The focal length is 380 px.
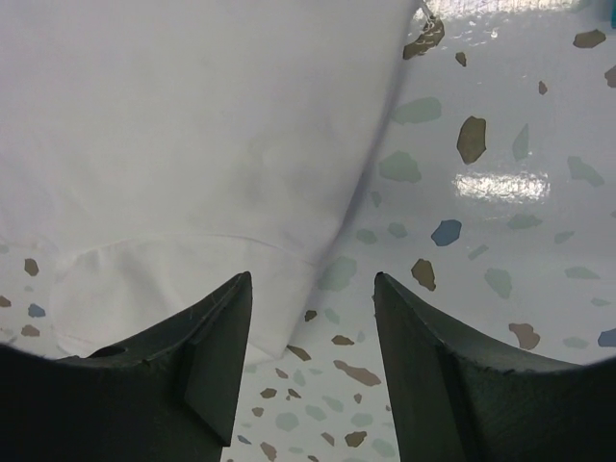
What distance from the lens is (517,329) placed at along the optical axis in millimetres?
198

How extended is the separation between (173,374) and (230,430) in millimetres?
55

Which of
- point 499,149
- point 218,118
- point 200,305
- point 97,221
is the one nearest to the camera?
point 200,305

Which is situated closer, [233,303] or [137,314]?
[233,303]

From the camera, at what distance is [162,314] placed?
0.842ft

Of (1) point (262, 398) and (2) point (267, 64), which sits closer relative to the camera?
(2) point (267, 64)

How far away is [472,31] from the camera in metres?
0.15

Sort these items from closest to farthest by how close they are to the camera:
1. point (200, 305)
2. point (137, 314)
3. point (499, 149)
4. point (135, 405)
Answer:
point (135, 405), point (200, 305), point (499, 149), point (137, 314)

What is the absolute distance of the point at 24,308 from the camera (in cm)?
29.1

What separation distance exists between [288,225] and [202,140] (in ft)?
0.21

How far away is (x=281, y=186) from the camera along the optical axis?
0.20 meters

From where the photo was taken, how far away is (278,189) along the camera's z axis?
198 millimetres

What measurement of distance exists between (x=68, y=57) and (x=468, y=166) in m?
0.21

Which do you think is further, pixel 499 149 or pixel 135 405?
pixel 499 149

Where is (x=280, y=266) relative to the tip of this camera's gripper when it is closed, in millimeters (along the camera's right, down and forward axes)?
(-19, -1, 68)

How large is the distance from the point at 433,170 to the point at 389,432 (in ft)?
0.59

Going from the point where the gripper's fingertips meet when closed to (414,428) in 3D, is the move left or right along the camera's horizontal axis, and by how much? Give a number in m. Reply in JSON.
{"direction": "right", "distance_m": 0.025}

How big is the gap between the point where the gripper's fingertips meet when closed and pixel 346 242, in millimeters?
57

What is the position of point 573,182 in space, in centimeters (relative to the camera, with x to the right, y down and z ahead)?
(11.2, -2.4, 16.3)

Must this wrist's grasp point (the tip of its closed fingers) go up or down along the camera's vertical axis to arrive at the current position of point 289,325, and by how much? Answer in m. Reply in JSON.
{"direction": "down", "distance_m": 0.037}

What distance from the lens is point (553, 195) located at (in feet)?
0.55

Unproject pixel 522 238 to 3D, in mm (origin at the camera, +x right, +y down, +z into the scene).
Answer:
(98, 1, 179)

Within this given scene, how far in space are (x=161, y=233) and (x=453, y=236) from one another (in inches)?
6.57

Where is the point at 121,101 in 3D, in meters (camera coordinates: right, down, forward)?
(-0.103, -0.072, 0.199)

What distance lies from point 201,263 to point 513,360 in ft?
0.64

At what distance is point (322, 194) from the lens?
194 millimetres

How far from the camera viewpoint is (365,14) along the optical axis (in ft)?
0.51
